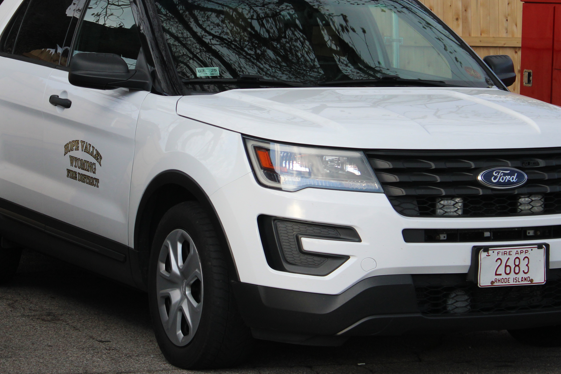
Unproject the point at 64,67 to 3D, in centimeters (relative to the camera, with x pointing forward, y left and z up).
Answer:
(614, 118, 65)

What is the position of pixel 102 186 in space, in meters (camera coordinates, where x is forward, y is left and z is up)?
(5.72, 0.90, 0.00)

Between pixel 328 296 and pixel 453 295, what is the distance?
0.54 m

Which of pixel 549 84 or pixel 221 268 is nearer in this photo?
pixel 221 268

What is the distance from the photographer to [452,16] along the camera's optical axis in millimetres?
12721

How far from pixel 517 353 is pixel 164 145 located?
6.69 ft

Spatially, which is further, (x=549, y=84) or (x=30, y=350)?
(x=549, y=84)

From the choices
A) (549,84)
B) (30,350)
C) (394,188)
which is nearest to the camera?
(394,188)

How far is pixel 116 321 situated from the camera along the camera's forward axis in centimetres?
627

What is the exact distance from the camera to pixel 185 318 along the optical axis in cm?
515

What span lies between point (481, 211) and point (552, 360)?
3.90ft

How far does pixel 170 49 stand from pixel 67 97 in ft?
2.51

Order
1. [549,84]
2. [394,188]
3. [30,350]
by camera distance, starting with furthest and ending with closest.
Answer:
1. [549,84]
2. [30,350]
3. [394,188]

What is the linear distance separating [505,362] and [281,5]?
215 centimetres

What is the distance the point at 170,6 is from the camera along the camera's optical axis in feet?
18.9

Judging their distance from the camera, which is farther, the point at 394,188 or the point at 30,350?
the point at 30,350

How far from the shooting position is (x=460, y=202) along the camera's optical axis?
469cm

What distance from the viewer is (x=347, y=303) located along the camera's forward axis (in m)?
4.60

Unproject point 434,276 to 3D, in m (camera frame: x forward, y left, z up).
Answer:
(4.67, -0.63, -0.36)

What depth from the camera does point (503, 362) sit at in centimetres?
548

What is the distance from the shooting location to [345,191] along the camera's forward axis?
4.60m

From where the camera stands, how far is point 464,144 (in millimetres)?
4694

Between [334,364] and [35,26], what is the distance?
275 cm
